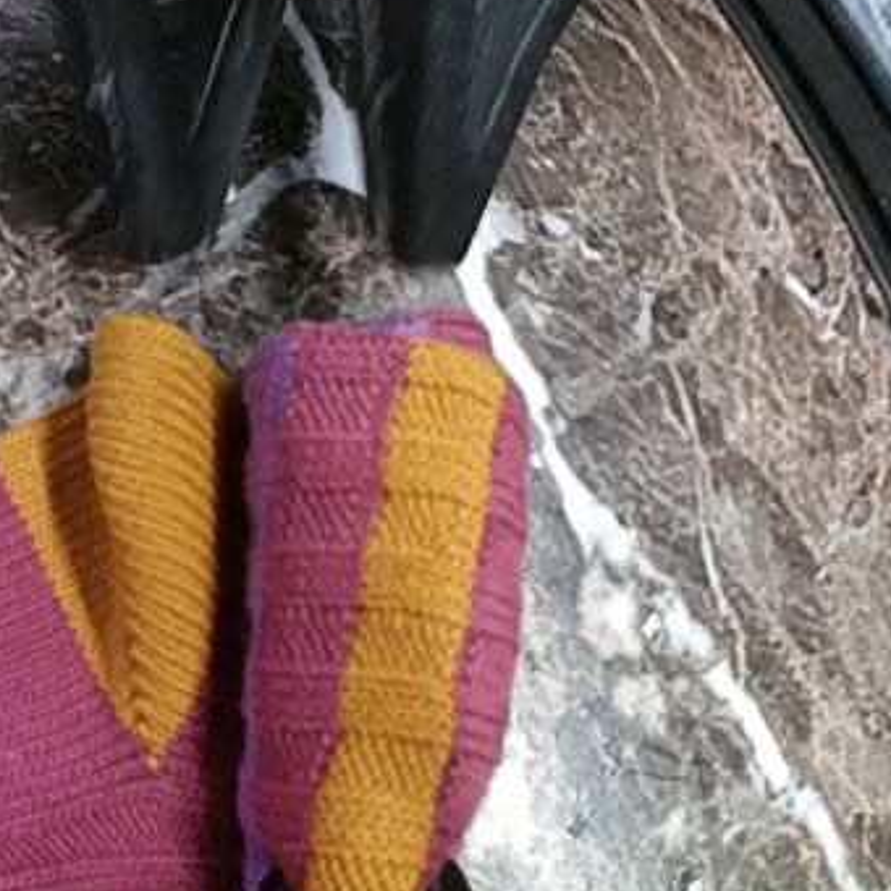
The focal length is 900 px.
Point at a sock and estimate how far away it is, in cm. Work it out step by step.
Location: (386, 465)
Edges: (248, 678), (510, 681)
Apparent size = √((510 − 248)² + (681 − 678)²) = 262 px
True size ≈ 2.8 cm
Depth = focal length × true size ÷ apparent size = 900 × 2.8 ÷ 262 = 9.6 cm
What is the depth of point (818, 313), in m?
0.162
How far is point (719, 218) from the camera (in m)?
0.163
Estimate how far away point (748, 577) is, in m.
0.136
